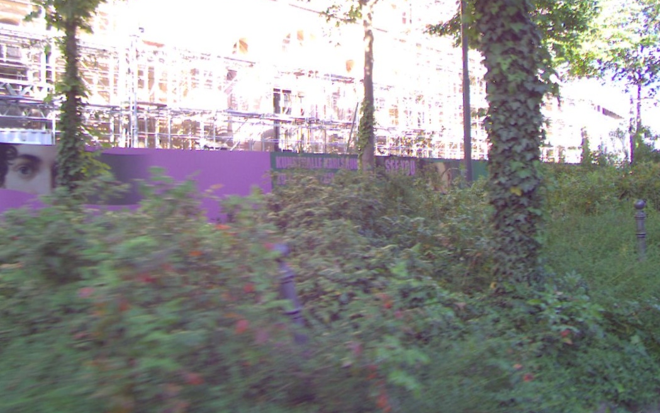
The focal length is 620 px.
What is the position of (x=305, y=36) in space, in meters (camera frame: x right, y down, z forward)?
(-1.03, -6.79, 25.69)

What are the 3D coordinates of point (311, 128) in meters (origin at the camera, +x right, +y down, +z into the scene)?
(-0.84, -3.25, 26.98)

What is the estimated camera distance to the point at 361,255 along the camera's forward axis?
652cm

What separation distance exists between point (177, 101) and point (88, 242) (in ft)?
54.1

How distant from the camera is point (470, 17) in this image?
5.00 metres

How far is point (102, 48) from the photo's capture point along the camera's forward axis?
2086 centimetres

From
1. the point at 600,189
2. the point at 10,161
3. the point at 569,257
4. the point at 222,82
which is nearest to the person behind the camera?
the point at 569,257

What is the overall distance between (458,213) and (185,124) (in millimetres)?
18710

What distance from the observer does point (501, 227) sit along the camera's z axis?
16.2 ft

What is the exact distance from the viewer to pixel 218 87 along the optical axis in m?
24.9

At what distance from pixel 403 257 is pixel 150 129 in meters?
18.5

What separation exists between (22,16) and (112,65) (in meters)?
15.5

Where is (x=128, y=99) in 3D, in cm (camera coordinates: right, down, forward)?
(-651, -331, 1935)

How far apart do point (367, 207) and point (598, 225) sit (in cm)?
274

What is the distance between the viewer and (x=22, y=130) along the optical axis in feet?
50.3

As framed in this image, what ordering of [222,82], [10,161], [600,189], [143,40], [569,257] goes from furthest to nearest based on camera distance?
[222,82] → [143,40] → [600,189] → [10,161] → [569,257]

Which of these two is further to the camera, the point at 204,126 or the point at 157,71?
the point at 204,126

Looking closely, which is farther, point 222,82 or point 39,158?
point 222,82

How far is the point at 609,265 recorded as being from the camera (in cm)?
648

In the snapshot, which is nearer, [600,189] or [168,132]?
[600,189]

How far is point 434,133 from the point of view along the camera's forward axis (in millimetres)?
10490

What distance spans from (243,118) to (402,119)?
14.0m

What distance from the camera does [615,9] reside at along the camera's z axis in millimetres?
21741
